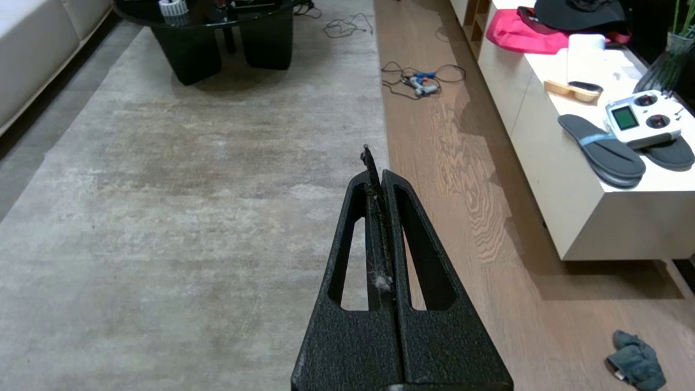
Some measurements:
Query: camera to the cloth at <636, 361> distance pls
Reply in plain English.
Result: It's 1.06m away.
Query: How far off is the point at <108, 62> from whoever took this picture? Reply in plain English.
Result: About 2.21m.
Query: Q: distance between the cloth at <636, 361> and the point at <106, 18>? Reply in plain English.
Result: Around 3.09m.
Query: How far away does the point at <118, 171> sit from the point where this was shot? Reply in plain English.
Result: 1.64m or so.
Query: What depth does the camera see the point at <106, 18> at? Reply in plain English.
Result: About 2.55m.
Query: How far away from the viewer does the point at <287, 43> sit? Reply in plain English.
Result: Roughly 2.06m from the viewpoint.
